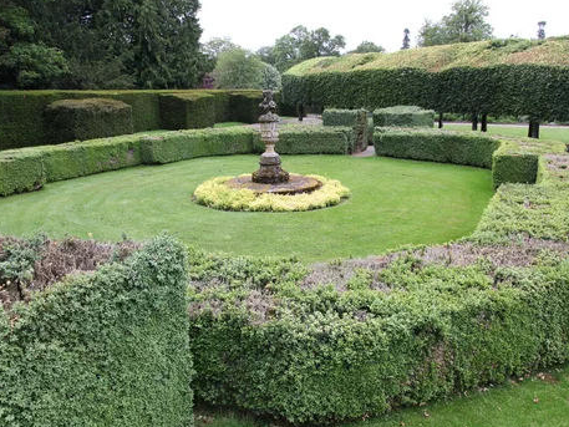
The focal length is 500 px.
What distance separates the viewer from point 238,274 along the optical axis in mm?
4934

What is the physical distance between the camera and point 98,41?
1222 inches

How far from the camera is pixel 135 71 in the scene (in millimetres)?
32705

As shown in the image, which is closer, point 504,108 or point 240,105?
point 504,108

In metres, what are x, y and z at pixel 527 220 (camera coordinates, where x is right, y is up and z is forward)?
(3.24, -0.10, 6.68)

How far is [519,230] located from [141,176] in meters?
12.0

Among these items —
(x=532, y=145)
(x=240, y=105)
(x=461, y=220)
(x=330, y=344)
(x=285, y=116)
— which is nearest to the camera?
(x=330, y=344)

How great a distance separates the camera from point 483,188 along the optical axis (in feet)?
45.0

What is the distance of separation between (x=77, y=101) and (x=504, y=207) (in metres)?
17.6

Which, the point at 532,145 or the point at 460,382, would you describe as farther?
the point at 532,145

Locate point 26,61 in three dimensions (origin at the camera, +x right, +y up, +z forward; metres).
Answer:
(-12.18, 7.18, 23.29)

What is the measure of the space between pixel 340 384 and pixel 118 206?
9.02 meters

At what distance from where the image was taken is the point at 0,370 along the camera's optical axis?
8.22ft

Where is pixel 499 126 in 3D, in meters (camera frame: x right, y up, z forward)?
(14.55, 5.89, 33.78)

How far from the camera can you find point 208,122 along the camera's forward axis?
26257mm

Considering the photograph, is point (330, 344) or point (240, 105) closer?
point (330, 344)

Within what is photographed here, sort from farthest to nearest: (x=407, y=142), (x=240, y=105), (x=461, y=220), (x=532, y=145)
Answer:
(x=240, y=105), (x=407, y=142), (x=532, y=145), (x=461, y=220)

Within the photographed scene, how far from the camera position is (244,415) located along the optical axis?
420 centimetres

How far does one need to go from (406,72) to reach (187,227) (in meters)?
19.8

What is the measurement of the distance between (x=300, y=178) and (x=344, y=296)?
972 cm

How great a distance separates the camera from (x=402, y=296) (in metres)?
4.42

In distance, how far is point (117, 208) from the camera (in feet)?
37.6

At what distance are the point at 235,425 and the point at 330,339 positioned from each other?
1.09 metres
